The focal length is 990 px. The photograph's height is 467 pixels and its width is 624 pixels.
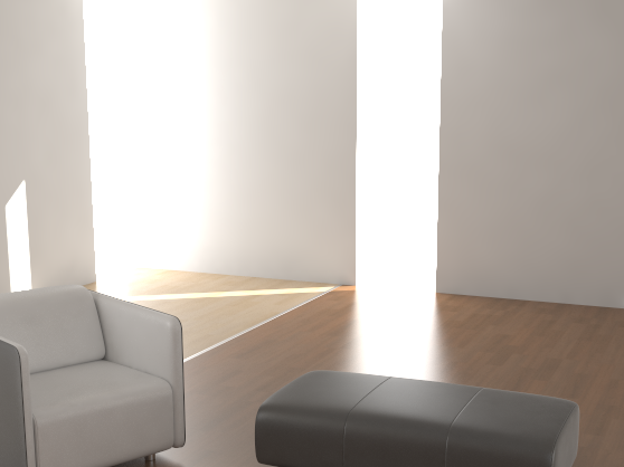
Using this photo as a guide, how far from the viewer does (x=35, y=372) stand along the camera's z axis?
457 centimetres

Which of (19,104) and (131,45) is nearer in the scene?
(19,104)

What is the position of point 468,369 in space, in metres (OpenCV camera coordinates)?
(0.93, 0.81, 5.86)

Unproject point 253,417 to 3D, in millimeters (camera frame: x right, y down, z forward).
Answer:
(-299, 939, 5033)

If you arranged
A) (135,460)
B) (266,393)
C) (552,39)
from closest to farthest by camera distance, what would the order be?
(135,460) → (266,393) → (552,39)

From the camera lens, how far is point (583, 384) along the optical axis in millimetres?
5538

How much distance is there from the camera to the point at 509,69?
756cm

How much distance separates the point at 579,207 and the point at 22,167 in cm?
422

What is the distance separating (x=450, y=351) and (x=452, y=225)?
1.86 m

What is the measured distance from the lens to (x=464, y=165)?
7.80 m

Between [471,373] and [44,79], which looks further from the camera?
[44,79]

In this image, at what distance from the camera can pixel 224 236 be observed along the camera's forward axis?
8.77 m

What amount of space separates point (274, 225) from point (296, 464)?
14.9 feet

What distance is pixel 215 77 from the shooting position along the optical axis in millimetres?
8587

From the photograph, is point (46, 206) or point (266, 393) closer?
point (266, 393)

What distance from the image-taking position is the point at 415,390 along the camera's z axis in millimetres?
4316

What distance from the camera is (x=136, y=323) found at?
4560mm

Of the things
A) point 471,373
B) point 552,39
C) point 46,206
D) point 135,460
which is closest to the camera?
point 135,460

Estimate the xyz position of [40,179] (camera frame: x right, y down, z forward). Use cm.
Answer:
(-210, -41, 782)

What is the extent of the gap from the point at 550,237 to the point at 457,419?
3.92m

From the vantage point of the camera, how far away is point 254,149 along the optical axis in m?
8.53

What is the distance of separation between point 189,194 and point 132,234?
2.38 ft

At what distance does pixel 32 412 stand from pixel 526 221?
4673mm
